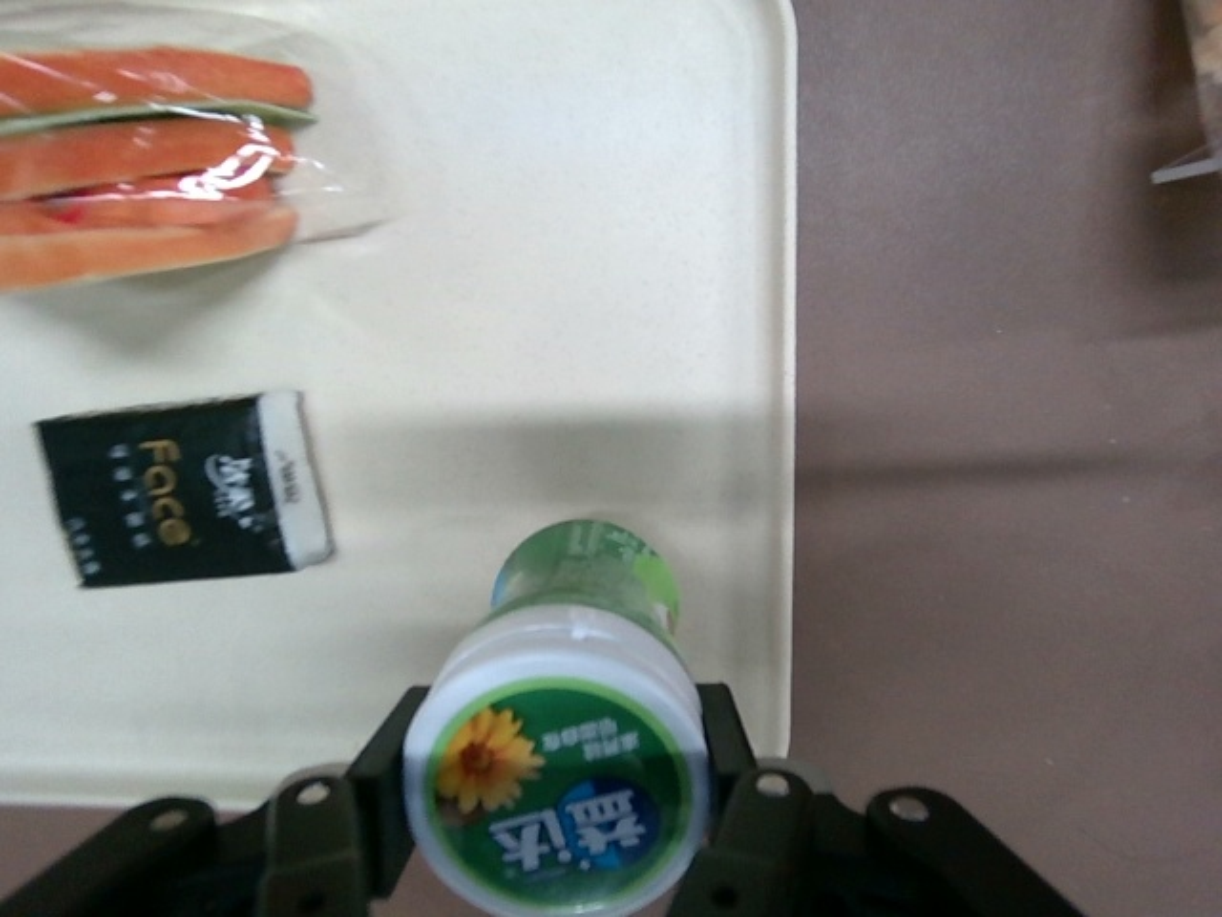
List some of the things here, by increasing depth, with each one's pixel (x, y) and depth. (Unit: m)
1. bag of carrot sticks: [144, 138]; 0.174 m
2. white plastic tray: [577, 297]; 0.222 m

